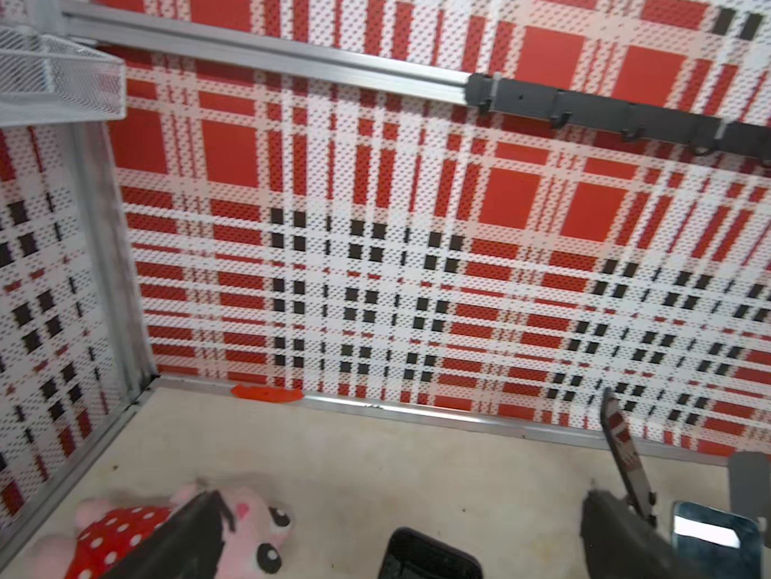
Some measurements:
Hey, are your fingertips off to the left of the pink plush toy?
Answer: No.
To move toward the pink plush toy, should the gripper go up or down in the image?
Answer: Down.
